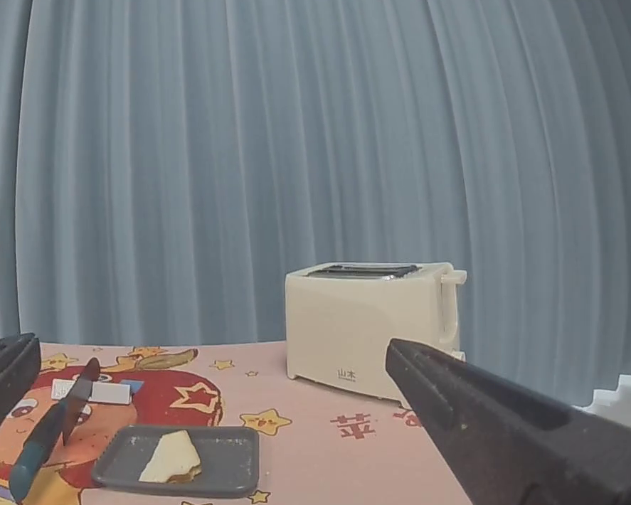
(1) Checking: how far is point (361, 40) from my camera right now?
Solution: 119.6 cm
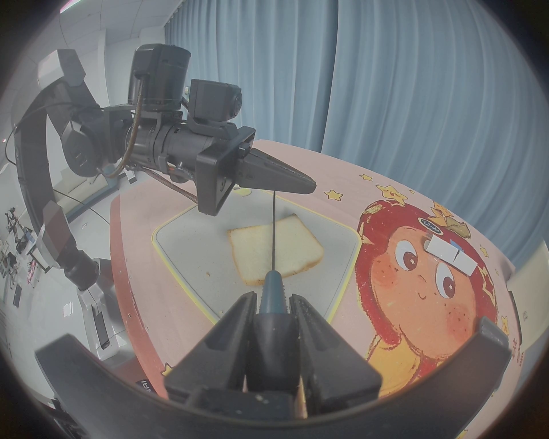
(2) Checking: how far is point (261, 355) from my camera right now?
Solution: 5.3 cm
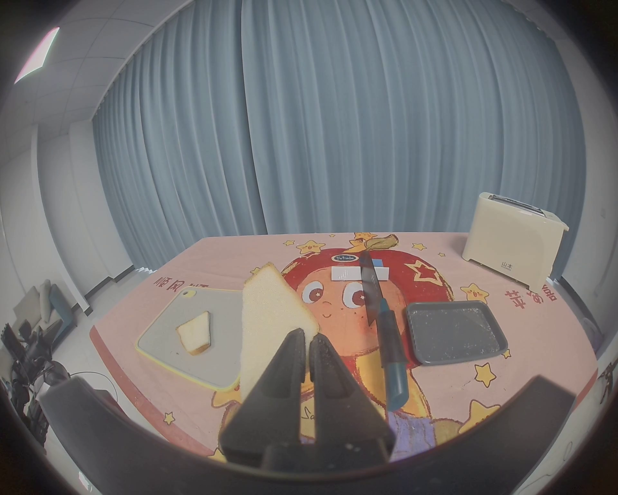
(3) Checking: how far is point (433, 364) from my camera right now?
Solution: 15.5 cm
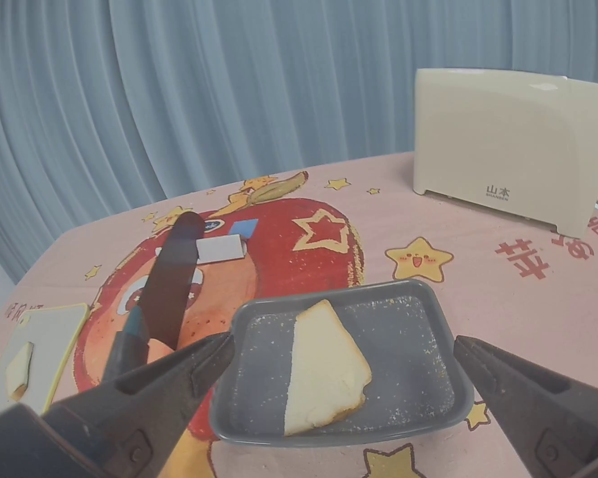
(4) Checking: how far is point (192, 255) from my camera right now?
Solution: 25.6 cm
